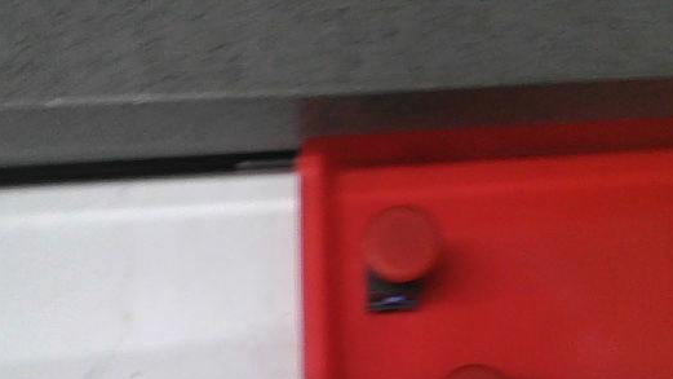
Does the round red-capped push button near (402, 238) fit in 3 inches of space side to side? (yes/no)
yes
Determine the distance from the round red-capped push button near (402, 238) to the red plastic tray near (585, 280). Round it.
14 centimetres
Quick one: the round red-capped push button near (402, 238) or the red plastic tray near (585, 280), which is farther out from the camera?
the red plastic tray
